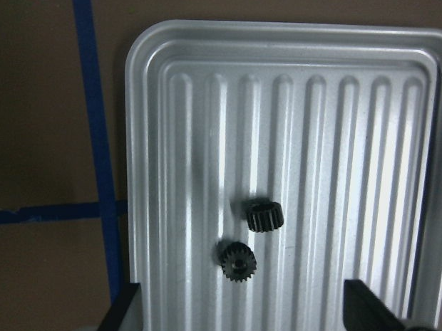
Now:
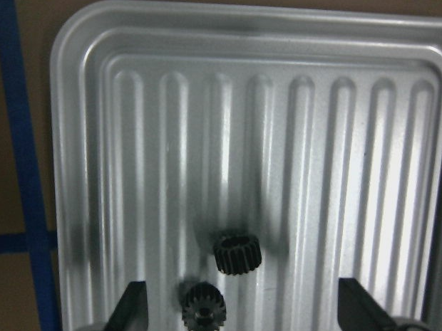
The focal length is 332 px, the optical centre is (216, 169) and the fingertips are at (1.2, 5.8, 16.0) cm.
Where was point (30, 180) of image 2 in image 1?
[103, 161]
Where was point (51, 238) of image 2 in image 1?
[118, 207]
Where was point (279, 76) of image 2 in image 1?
[298, 76]
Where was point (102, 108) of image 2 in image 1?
[160, 103]
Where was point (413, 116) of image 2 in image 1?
[405, 106]
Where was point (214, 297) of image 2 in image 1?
[246, 251]
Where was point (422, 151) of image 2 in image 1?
[413, 134]
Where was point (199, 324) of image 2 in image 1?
[235, 273]
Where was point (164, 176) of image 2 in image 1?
[207, 156]
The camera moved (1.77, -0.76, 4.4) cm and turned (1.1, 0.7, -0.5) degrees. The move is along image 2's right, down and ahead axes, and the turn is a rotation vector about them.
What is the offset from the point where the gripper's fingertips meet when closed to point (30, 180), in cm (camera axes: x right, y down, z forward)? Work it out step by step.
In image 1: (103, 161)
Lens distortion: small
With the camera's turn undone = (103, 161) rotated by (-1.1, -0.7, 0.5) degrees = (99, 166)
Disparity in x = 99 - 30 = 69 px
Pixels from centre = 99 - 216 = -117 px
Depth = (focal length × move right - pixels from centre × move ahead) / disparity = (332 × 1.77 - (-117) × 4.4) / 69 = (587.64 - (-514.8)) / 69 = 1102.44 / 69 = 16.0 cm
Right of the camera = (x - centre x) × depth / focal length = (30 - 216) × 16.0 / 332 = -9.0 cm
Down from the camera = (y - centre y) × depth / focal length = (180 - 169) × 16.0 / 332 = 0.5 cm
From the fingertips = (right, down, depth) - fingertips = (-9.0, 0.5, 16.0) - (1.2, 5.8, 16.0) = (-10.2, -5.3, 0.0) cm
Between the fingers? no
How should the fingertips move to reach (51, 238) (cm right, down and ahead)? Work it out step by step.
In image 1: (118, 207)
Lens distortion: small
With the camera's turn undone = (118, 207) rotated by (-1.1, -0.7, 0.5) degrees = (113, 213)
Disparity in x = 113 - 51 = 62 px
Pixels from centre = 113 - 216 = -103 px
Depth = (focal length × move right - pixels from centre × move ahead) / disparity = (332 × 1.77 - (-103) × 4.4) / 62 = (587.64 - (-453.2)) / 62 = 1040.84 / 62 = 16.8 cm
Right of the camera = (x - centre x) × depth / focal length = (51 - 216) × 16.8 / 332 = -8.3 cm
Down from the camera = (y - centre y) × depth / focal length = (238 - 169) × 16.8 / 332 = 3.5 cm
From the fingertips = (right, down, depth) - fingertips = (-8.3, 3.5, 16.8) - (1.2, 5.8, 16.0) = (-9.5, -2.3, 0.8) cm
Between the fingers? no
